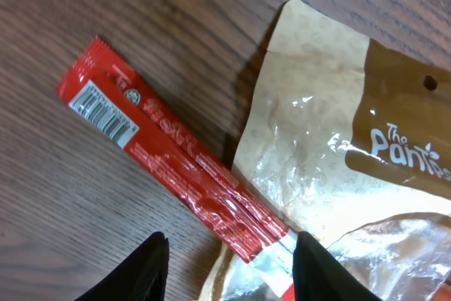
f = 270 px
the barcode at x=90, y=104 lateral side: left
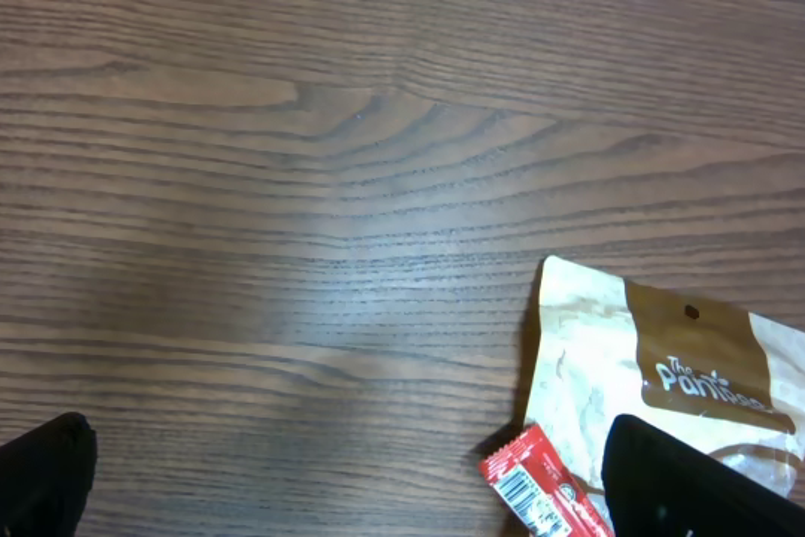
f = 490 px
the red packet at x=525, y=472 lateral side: right
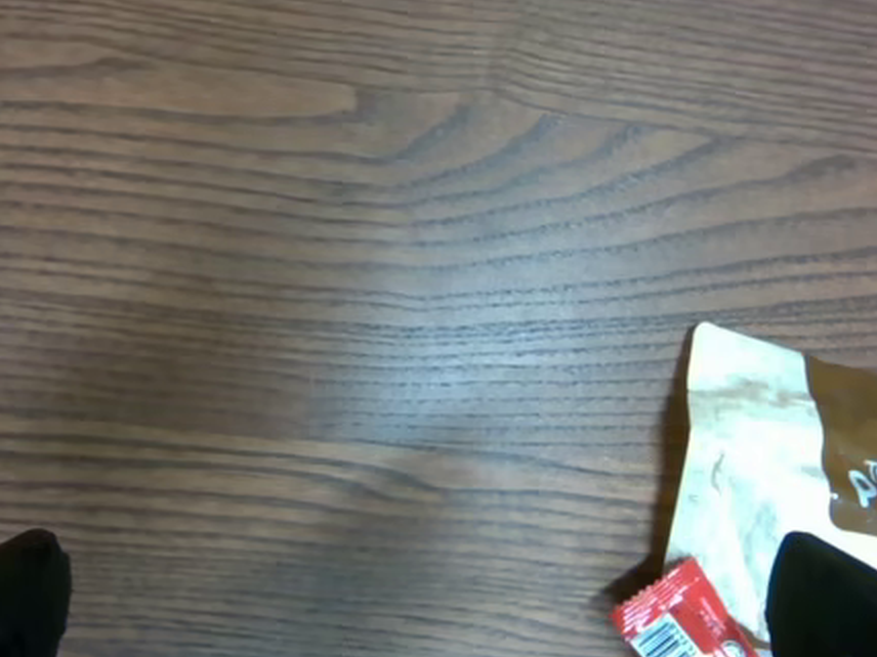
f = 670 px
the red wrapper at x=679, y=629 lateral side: right
